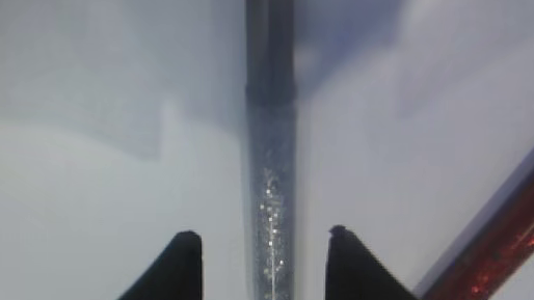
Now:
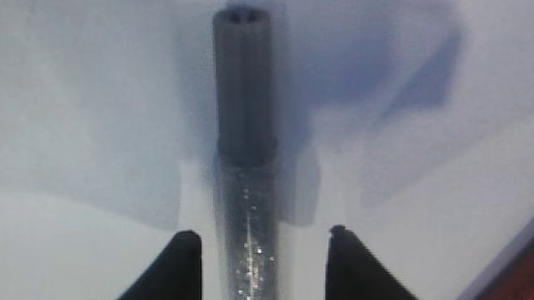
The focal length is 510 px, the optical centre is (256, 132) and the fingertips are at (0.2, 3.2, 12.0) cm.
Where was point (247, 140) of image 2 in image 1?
[271, 81]
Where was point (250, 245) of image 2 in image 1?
[272, 181]
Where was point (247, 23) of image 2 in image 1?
out of view
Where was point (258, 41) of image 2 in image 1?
out of view
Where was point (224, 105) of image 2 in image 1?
[252, 50]
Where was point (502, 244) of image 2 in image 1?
[505, 175]
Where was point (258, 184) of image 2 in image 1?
[279, 123]
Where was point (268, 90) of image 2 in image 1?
[290, 36]
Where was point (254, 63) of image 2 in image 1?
[279, 11]
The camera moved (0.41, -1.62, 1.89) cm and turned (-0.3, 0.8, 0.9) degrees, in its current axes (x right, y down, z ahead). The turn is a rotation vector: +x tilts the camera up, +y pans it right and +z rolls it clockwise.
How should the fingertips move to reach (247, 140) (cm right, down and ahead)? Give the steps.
Same point in image 1: (271, 81)
Lens distortion: small
Without the rotation = (271, 81) rotated by (0.3, -0.8, -0.9) degrees = (263, 78)
Parallax in y = 78 - 140 = -62 px
Pixels from centre = 78 - 132 = -54 px
Depth = (focal length × move down - pixels from centre × move ahead) / parallax = (510 × (-1.62) - (-54) × 1.89) / (-62) = (-826.2 - (-102.06)) / (-62) = -724.14 / (-62) = 11.7 cm
Right of the camera = (x - centre x) × depth / focal length = (247 - 256) × 11.7 / 510 = -0.2 cm
Down from the camera = (y - centre y) × depth / focal length = (140 - 132) × 11.7 / 510 = 0.2 cm
From the fingertips = (right, down, depth) - fingertips = (-0.2, 0.2, 11.7) - (0.2, 3.2, 12.0) = (-0.4, -3.0, -0.3) cm
Between the fingers? no
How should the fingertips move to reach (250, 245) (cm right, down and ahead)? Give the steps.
Same point in image 1: (272, 181)
Lens distortion: small
Without the rotation = (272, 181) rotated by (0.3, -0.8, -0.9) degrees = (266, 178)
Parallax in y = 178 - 245 = -67 px
Pixels from centre = 178 - 132 = 46 px
Depth = (focal length × move down - pixels from centre × move ahead) / parallax = (510 × (-1.62) - 46 × 1.89) / (-67) = (-826.2 - 86.94) / (-67) = -913.14 / (-67) = 13.6 cm
Right of the camera = (x - centre x) × depth / focal length = (250 - 256) × 13.6 / 510 = -0.2 cm
Down from the camera = (y - centre y) × depth / focal length = (245 - 132) × 13.6 / 510 = 3.0 cm
From the fingertips = (right, down, depth) - fingertips = (-0.2, 3.0, 13.6) - (0.2, 3.2, 12.0) = (-0.4, -0.2, 1.6) cm
Between the fingers? no
